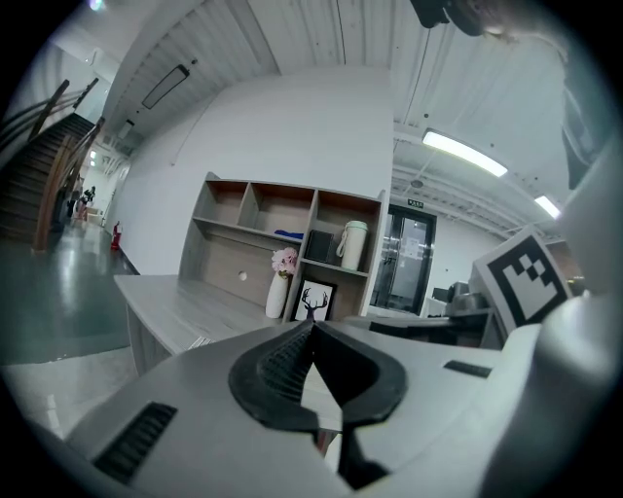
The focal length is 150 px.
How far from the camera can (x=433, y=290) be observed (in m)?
2.539

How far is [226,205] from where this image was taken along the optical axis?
2.484 feet

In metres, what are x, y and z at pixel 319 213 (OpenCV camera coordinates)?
(0.046, -0.163, 0.663)

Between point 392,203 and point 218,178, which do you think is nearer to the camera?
point 218,178

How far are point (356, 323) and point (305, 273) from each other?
0.530m

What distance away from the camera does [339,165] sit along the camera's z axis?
68.9 cm

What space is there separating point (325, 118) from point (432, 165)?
2253mm

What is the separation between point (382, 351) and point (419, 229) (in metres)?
3.967

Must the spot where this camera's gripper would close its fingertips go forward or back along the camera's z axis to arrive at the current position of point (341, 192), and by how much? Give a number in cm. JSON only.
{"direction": "forward", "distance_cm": 41.7}

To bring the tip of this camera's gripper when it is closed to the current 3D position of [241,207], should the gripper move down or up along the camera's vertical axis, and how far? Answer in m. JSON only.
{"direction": "up", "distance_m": 0.231}

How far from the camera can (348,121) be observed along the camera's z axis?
71.5 cm

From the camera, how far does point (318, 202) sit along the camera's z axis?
2.003ft

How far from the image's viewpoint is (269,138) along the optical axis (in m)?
0.816

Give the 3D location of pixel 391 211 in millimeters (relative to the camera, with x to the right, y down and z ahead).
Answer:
(1966, -895, 3197)

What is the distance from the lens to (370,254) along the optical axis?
51.6cm

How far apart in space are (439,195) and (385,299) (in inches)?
103.24

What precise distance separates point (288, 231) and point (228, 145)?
0.913m

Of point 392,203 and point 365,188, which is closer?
point 365,188

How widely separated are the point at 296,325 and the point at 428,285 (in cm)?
388.1

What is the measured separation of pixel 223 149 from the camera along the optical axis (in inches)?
35.68

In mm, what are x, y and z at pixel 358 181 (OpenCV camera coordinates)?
(238, -329, 658)

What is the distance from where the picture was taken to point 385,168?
0.638m

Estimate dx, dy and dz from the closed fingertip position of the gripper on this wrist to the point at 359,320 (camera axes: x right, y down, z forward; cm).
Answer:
(3.6, 1.1, 0.9)

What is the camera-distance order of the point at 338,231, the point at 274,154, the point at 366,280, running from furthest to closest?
the point at 274,154
the point at 338,231
the point at 366,280

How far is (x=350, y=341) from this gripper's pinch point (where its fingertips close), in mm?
41

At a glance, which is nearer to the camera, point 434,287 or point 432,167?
point 432,167

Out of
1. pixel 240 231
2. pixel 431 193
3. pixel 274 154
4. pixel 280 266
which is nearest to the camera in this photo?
pixel 280 266
